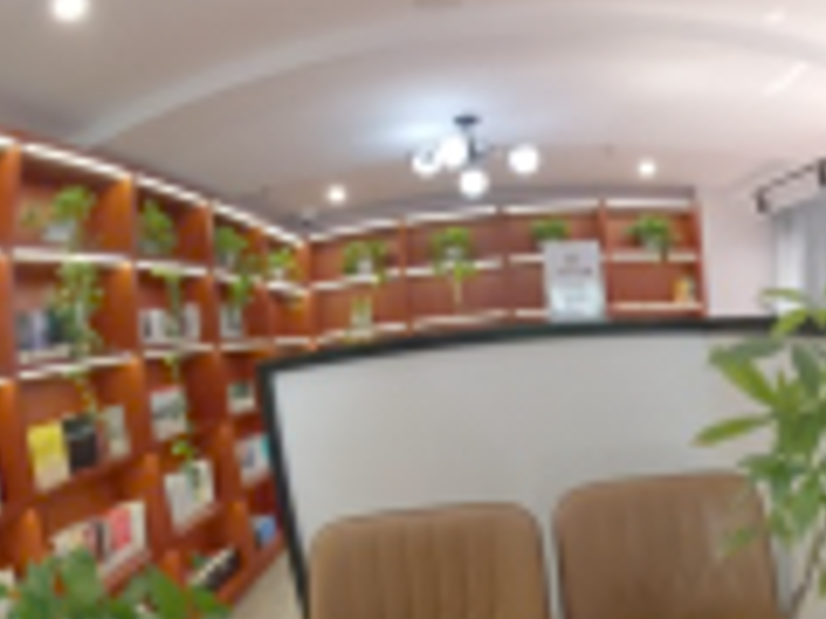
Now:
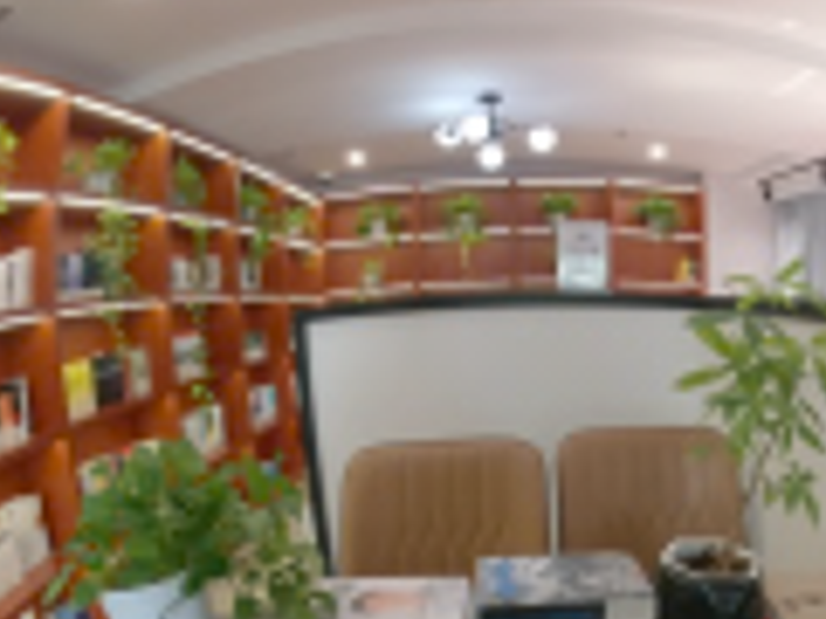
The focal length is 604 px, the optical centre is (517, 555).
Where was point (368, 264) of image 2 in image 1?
[355, 305]
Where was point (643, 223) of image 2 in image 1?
[638, 244]
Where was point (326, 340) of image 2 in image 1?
[295, 394]
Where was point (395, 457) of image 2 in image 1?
[365, 532]
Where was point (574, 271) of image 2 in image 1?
[569, 299]
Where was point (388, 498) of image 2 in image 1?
[361, 581]
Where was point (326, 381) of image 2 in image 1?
[298, 441]
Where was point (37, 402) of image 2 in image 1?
[4, 471]
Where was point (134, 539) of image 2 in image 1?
out of view
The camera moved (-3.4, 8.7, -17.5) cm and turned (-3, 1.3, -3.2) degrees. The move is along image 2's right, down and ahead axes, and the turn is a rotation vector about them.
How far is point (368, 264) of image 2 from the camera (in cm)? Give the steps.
Match in image 1: (355, 305)
Lens distortion: too large to triangulate
Depth by eye ~ 447.1 cm
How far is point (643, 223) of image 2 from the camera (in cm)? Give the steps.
Match in image 1: (638, 244)
Lens distortion: too large to triangulate
Depth by eye ~ 432.4 cm
